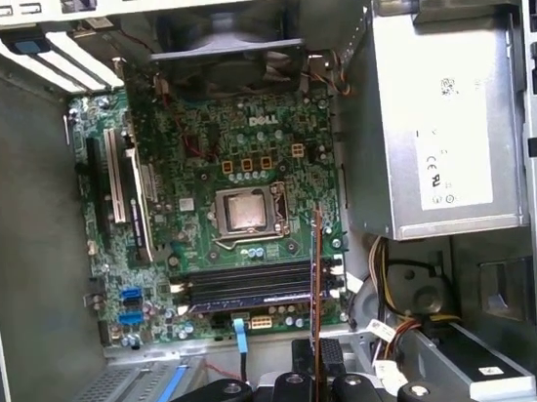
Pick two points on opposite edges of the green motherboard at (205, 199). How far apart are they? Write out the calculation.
Real size ≈ 24.4 cm
Edges: (83, 211), (336, 188)
Apparent size = √((336 - 83)² + (211 - 188)²) = 254 px
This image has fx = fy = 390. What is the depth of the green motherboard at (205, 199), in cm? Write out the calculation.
Distance from the camera = focal length × real size / apparent size = 390 × 24.4 / 254 = 37.5 cm
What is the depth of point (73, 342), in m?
0.334
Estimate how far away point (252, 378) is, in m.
0.398
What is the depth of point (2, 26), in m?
0.209
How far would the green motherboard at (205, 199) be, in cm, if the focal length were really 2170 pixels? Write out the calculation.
Distance from the camera = focal length × real size / apparent size = 2170 × 24.4 / 254 = 208.5 cm
